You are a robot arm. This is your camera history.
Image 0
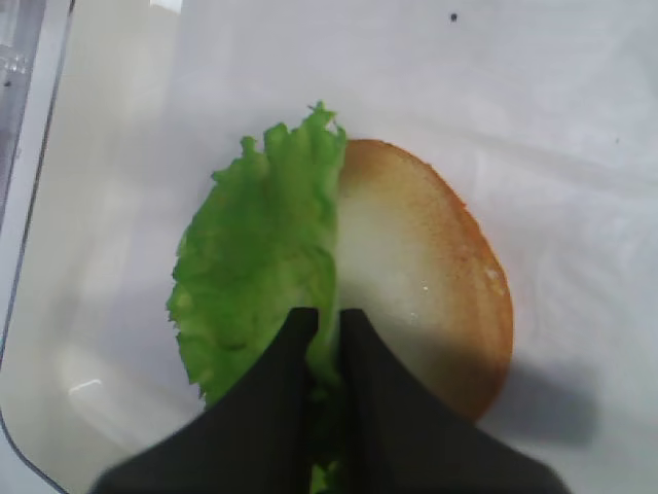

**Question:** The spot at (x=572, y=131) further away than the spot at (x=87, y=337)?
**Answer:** no

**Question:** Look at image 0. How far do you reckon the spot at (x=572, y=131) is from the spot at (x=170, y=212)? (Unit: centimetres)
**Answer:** 14.0 centimetres

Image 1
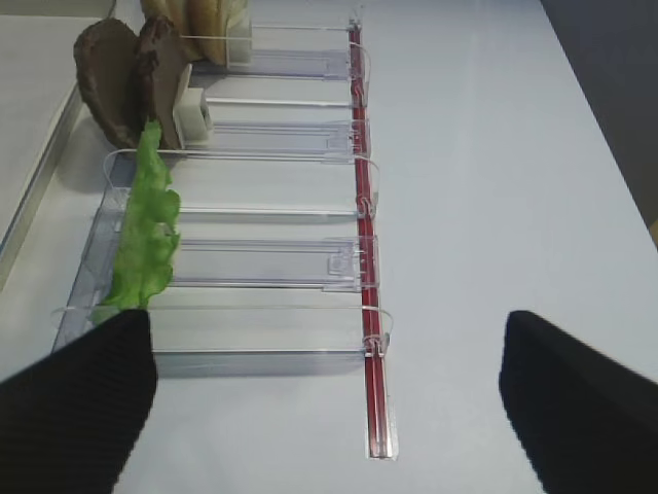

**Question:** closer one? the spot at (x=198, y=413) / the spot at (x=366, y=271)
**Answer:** the spot at (x=198, y=413)

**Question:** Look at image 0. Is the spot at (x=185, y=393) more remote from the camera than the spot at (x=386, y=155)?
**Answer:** yes

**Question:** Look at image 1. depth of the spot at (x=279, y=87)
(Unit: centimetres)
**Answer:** 44.0 centimetres

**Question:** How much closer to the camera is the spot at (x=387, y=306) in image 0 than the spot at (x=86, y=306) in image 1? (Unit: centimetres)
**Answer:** 16.5 centimetres

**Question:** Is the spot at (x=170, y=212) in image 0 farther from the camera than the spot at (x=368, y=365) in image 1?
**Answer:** no

